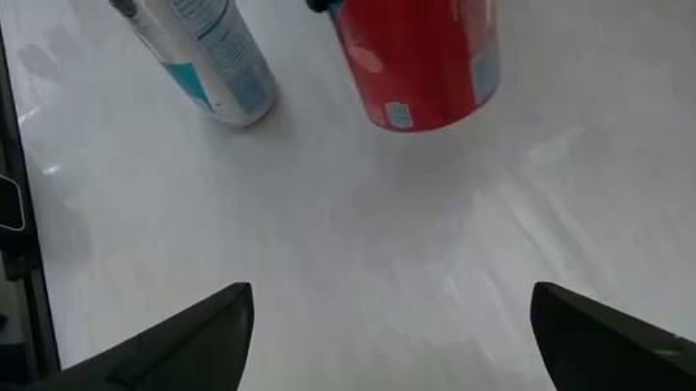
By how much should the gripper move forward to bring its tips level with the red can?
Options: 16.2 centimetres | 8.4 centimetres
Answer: 8.4 centimetres
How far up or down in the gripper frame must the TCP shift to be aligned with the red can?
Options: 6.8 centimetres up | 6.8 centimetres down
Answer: 6.8 centimetres up
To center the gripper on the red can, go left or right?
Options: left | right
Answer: right
